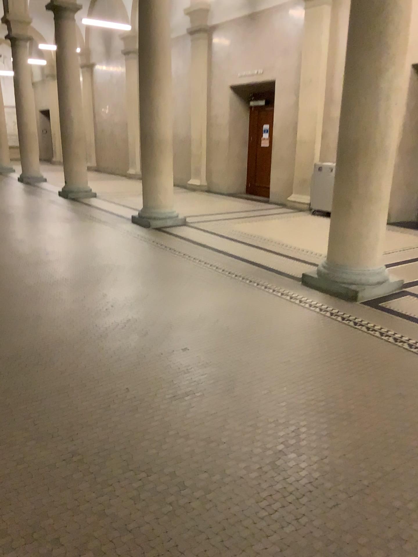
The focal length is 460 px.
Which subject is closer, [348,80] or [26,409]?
[26,409]

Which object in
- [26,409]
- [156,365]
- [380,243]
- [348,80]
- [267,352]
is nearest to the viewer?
[26,409]

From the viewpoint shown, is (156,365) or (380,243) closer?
(156,365)

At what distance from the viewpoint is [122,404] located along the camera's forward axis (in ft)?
8.55

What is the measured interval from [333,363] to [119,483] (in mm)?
1687

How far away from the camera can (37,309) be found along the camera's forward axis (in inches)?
155

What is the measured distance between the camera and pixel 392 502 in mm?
1941

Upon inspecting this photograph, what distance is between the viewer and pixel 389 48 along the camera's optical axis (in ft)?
13.1

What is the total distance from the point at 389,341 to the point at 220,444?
70.5 inches

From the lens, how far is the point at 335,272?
4496 millimetres

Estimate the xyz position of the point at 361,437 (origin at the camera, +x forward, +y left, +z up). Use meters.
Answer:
(2.37, -0.78, -0.84)

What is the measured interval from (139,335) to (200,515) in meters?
1.78

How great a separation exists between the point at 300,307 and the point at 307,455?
2.03m

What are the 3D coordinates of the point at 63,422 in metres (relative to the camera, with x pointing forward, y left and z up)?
(2.44, 0.76, -0.79)

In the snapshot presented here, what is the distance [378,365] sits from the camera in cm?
311

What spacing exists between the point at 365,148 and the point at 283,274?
1.52 m

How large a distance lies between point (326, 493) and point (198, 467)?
22.7 inches

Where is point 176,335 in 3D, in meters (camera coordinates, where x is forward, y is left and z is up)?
(3.51, 0.24, -0.48)

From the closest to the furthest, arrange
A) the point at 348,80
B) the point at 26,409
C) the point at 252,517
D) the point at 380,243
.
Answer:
the point at 252,517, the point at 26,409, the point at 348,80, the point at 380,243

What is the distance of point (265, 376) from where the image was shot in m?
2.95

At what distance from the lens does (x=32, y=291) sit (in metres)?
4.35

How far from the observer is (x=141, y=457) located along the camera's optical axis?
7.19ft

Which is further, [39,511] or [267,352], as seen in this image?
[267,352]
